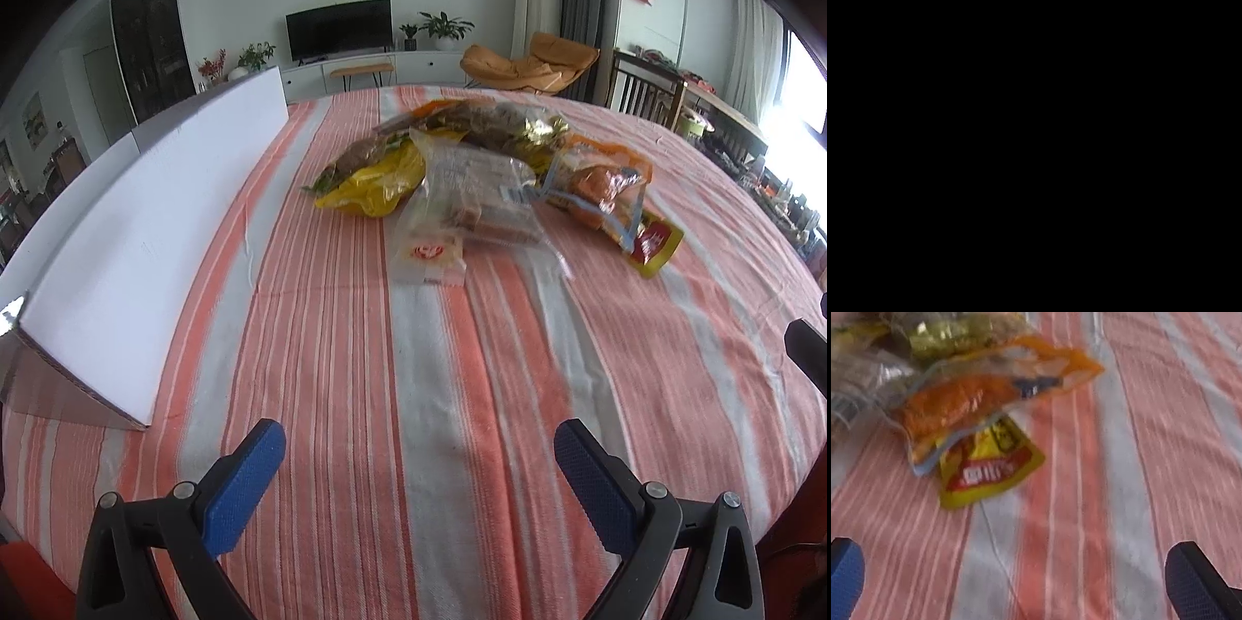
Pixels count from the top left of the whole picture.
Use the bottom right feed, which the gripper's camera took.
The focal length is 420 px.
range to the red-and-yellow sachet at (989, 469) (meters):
0.24
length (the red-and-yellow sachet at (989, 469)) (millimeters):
65
